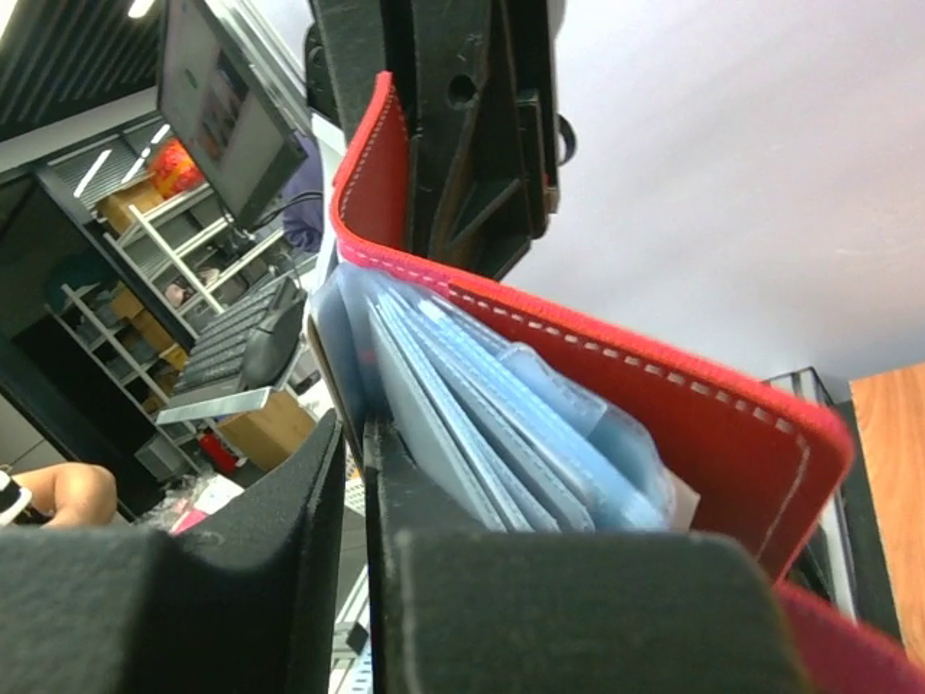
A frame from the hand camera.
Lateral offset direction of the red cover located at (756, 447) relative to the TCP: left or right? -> right
